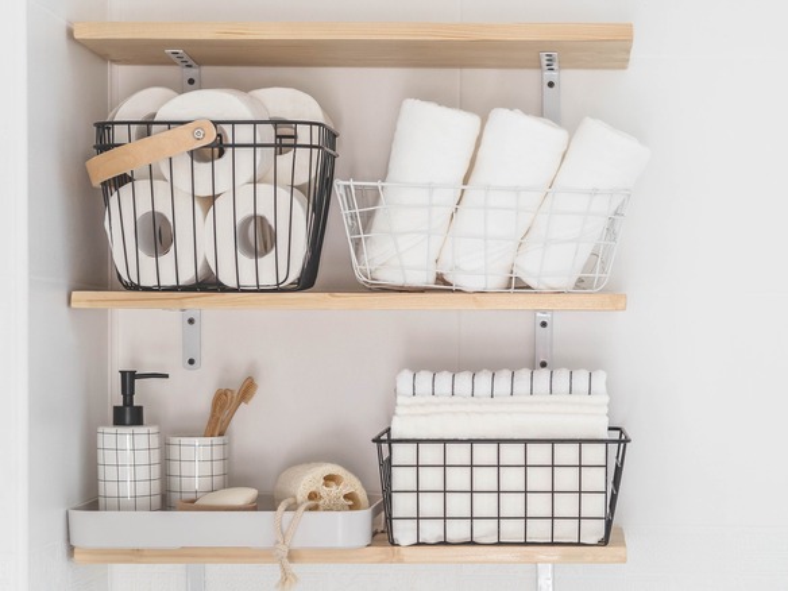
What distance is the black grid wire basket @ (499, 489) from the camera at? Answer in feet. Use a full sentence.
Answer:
As far as I can tell, the black grid wire basket @ (499, 489) is 5.7 feet from the camera.
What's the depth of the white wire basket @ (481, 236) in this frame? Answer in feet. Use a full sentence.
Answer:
Along the camera's viewing axis, the white wire basket @ (481, 236) is 5.6 feet out.
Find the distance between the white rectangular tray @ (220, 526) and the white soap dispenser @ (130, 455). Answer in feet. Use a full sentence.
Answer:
The white rectangular tray @ (220, 526) and the white soap dispenser @ (130, 455) sit about 0.4 feet from each other.
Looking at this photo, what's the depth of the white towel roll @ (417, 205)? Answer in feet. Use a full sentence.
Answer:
The photo places the white towel roll @ (417, 205) at a depth of 5.5 feet.
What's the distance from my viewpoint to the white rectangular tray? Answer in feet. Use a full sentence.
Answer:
The white rectangular tray lies at roughly 5.6 feet from the camera.
